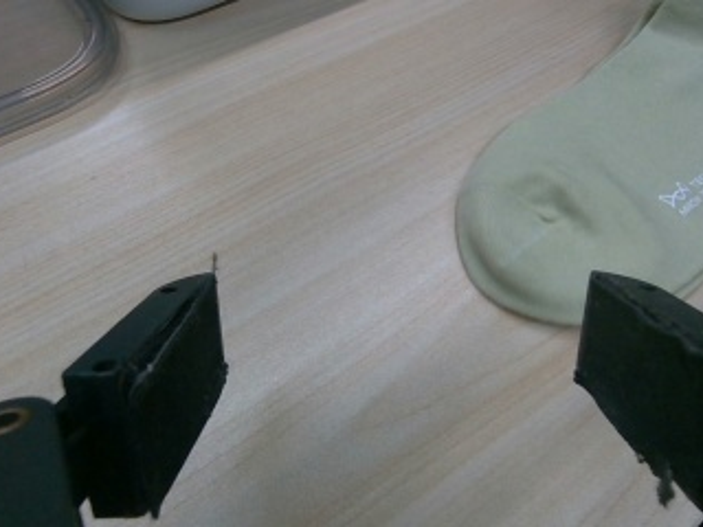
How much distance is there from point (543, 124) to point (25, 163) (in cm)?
18.6

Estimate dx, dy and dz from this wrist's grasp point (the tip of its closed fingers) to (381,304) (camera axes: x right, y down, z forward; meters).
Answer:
(-0.004, 0.004, 0.028)

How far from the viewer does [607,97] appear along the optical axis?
18.5 centimetres

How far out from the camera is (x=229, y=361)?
0.434 feet

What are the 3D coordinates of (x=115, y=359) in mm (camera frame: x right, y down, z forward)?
(-32, 13, 66)

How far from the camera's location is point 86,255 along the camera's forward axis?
0.149 meters

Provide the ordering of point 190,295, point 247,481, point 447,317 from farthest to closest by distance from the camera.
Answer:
point 447,317 > point 247,481 > point 190,295

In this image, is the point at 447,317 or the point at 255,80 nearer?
the point at 447,317

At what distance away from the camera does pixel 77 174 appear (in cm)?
16.4

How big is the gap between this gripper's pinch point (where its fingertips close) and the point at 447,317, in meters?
0.031

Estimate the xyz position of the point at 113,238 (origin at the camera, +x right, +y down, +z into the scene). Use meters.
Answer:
(-0.075, -0.008, 0.152)

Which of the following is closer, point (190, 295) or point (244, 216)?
point (190, 295)

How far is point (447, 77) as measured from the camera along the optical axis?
0.189m

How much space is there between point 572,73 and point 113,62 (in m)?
0.185

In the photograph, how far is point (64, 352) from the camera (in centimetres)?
13.3

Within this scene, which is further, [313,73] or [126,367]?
[313,73]

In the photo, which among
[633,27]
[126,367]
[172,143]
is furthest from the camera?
[633,27]

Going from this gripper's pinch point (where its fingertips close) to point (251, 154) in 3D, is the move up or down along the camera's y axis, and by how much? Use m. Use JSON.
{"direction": "up", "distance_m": 0.046}

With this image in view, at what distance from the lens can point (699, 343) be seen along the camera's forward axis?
65 mm

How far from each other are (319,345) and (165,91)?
0.120 m

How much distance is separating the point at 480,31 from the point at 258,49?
0.095m

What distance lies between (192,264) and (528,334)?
0.336 feet

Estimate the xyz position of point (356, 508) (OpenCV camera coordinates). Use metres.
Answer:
(0.001, 0.059, 0.114)

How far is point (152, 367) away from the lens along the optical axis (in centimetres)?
6.9

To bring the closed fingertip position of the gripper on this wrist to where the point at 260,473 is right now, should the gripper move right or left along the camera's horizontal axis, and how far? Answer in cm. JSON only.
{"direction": "left", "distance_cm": 3.5}

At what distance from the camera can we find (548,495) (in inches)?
4.54
